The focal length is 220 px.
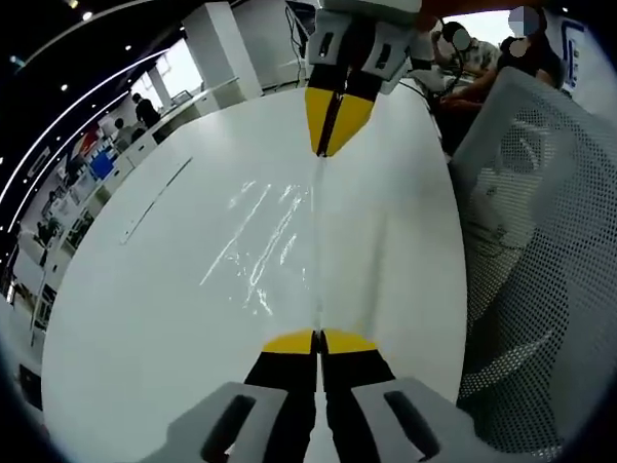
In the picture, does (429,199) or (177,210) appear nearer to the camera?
(429,199)

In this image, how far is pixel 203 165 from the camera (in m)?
0.44

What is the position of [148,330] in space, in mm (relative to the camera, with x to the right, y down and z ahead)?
(-207, 127, 201)

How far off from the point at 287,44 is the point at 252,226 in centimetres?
499.3

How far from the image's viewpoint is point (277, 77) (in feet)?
13.10

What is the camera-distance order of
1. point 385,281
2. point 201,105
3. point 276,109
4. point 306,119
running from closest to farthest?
1. point 385,281
2. point 306,119
3. point 276,109
4. point 201,105

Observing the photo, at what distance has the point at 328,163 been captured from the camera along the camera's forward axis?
30.4 centimetres

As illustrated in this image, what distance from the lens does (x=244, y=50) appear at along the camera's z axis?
324.1 centimetres

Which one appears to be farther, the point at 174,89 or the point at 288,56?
the point at 174,89

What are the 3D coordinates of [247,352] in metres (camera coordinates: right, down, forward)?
(-0.054, 0.106, 0.164)

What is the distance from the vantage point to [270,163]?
0.35m

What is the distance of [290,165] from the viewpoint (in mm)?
328

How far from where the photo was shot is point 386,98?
441 mm

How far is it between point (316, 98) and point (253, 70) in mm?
4987

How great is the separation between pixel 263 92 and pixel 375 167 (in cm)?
517.5

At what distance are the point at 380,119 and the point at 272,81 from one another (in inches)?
198.23

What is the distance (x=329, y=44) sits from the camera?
11.8 centimetres
